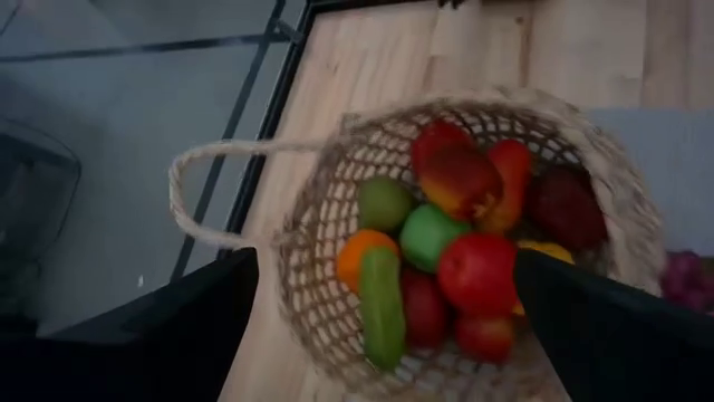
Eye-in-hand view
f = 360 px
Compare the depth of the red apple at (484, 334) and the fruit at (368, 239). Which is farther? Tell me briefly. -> The fruit, by depth.
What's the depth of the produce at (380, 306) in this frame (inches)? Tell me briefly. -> I'd say 14.2 inches.
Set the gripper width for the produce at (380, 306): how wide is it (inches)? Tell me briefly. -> Close to 1.7 inches.
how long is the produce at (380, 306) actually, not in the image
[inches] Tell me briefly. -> It comes to about 4.7 inches.
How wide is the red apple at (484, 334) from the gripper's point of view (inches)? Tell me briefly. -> Somewhere near 2.2 inches.
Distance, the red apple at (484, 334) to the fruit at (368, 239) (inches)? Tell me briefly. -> It comes to 6.1 inches.
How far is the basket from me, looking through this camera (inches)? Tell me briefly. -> The basket sits about 15.1 inches away.
